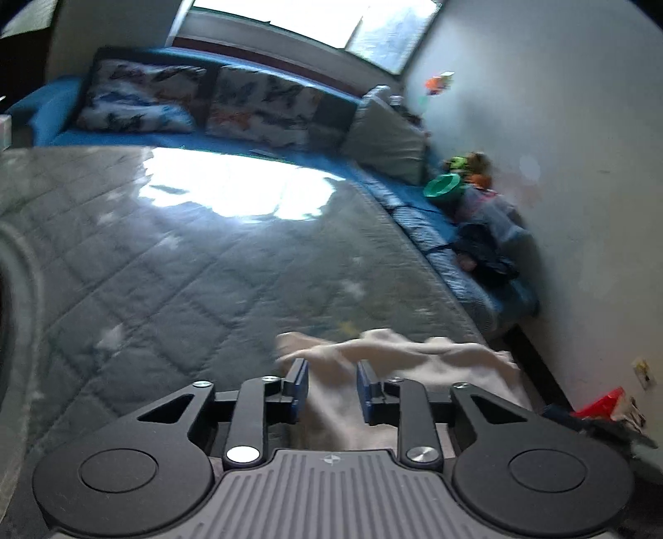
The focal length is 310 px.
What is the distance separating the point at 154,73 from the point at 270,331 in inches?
63.69

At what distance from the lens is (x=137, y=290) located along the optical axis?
0.680 feet

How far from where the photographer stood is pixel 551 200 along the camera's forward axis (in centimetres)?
147.0

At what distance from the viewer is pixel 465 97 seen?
1.90 m

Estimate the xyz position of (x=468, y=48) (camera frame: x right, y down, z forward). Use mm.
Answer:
(1130, -2007, 1766)

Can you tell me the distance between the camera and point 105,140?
91.3 cm

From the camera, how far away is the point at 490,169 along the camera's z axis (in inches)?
71.61

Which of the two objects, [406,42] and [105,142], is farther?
[406,42]

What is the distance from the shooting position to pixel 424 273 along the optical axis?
425mm

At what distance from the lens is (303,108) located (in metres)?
1.57

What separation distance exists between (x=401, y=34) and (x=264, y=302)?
10.263 feet

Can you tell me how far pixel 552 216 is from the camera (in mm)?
1473

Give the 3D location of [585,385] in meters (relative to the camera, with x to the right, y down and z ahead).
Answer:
(1.471, 0.549, 1.270)

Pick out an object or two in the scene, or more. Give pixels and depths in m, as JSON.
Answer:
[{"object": "cream garment", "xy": [397, 357], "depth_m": 0.231}, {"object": "quilted table", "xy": [166, 257], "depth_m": 0.245}]

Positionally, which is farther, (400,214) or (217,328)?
(400,214)

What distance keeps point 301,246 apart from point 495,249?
1409 mm

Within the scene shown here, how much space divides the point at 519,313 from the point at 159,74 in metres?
2.22

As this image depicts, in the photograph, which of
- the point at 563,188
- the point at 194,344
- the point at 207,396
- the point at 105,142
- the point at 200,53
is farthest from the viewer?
the point at 563,188
